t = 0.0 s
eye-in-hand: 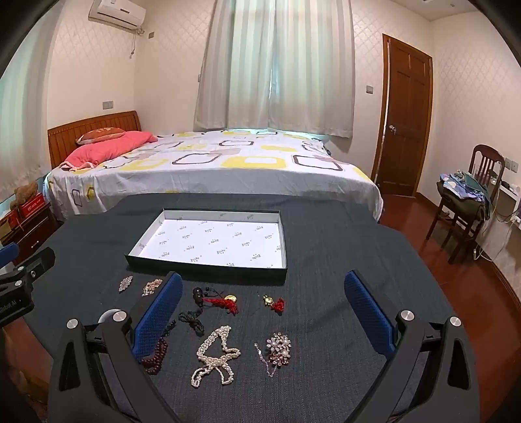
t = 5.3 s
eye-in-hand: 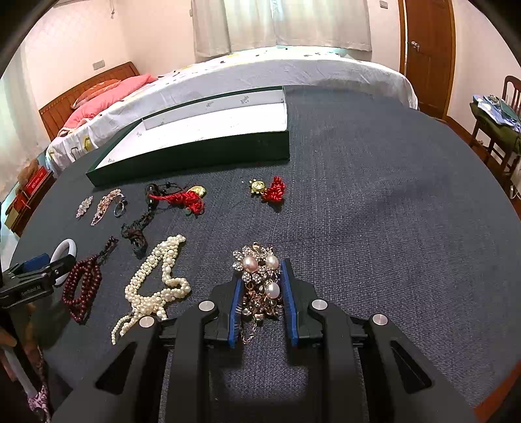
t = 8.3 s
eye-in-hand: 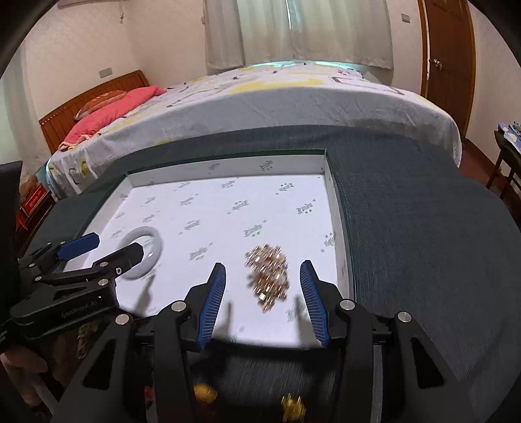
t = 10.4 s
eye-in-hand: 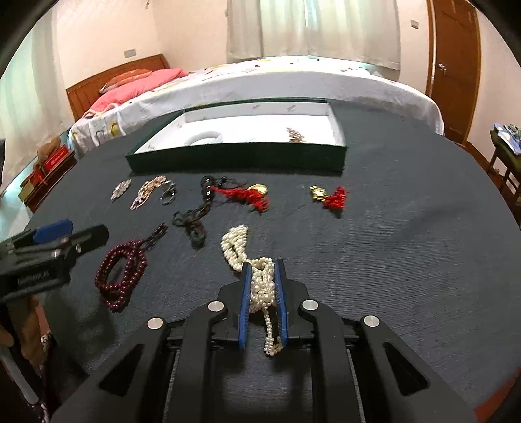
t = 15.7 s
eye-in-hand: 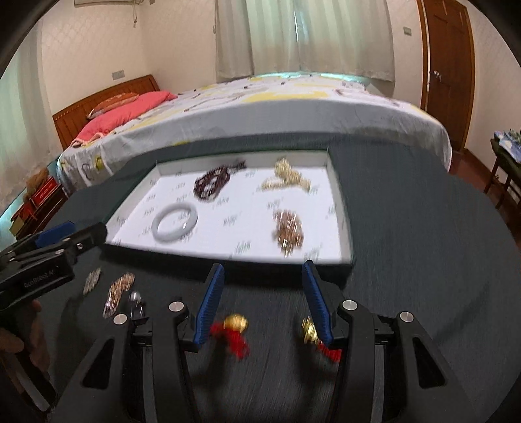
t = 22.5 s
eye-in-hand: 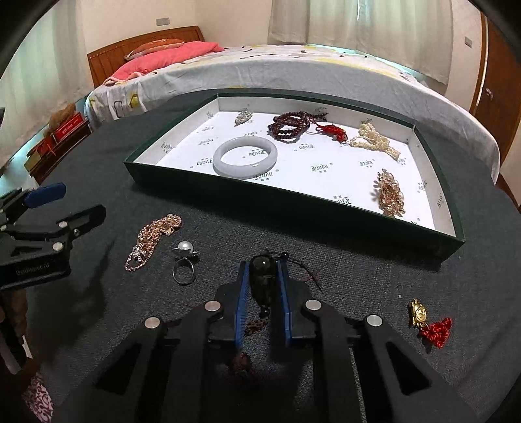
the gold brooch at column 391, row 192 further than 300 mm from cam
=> no
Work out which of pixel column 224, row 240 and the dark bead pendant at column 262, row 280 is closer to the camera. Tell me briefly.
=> The dark bead pendant at column 262, row 280 is nearer.
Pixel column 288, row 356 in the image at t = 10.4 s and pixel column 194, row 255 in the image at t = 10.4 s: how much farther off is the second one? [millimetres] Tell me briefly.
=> Depth difference is 60 mm.
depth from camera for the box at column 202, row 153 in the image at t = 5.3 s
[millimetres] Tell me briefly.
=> About 206 mm.
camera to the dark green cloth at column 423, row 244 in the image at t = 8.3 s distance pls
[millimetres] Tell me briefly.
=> Its depth is about 154 mm.
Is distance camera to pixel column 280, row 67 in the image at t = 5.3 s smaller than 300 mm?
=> no
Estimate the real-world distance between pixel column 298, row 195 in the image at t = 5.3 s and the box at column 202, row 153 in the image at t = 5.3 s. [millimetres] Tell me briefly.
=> Best guess: 117 mm.
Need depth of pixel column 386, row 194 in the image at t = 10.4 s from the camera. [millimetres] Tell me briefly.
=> 187 mm.
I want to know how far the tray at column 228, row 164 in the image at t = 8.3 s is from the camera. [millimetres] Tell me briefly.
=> 257 mm from the camera.
